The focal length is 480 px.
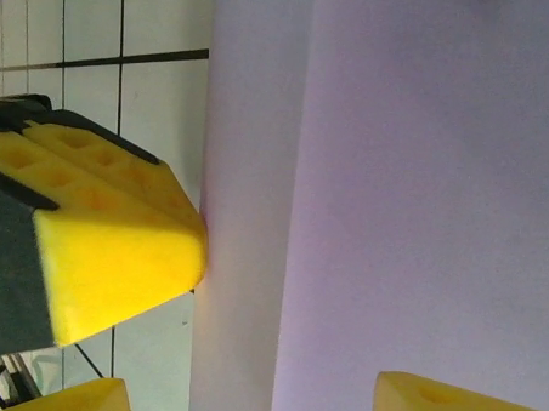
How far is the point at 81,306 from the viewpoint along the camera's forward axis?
0.345 feet

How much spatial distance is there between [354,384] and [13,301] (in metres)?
0.097

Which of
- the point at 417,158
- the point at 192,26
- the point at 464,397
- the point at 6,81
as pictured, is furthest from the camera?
the point at 6,81

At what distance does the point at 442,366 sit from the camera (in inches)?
4.77

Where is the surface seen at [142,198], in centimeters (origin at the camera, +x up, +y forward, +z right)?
(0.2, 12.2, -3.4)

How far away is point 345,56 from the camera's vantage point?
140 millimetres

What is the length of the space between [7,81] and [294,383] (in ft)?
1.453

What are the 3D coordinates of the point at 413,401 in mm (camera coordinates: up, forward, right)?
(-31, 76, 22)

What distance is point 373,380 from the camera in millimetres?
138

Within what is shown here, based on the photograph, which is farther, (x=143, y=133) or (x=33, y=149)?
(x=143, y=133)

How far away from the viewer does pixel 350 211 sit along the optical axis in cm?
14.1

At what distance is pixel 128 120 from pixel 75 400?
0.198 meters

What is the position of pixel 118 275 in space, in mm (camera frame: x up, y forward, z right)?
(-16, 109, -36)

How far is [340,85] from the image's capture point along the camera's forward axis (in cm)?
14.2

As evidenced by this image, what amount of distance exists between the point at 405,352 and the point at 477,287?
0.028 metres

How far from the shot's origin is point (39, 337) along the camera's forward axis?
0.358 ft

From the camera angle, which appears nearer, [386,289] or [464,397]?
[464,397]

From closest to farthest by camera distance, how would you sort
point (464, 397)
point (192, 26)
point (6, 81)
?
point (464, 397)
point (192, 26)
point (6, 81)

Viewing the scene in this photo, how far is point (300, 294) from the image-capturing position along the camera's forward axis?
15.9 cm

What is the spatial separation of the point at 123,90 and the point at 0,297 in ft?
0.554

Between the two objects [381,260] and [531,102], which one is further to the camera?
[381,260]

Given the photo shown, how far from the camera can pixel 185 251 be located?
12.1 centimetres

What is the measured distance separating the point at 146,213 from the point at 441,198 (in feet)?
0.236
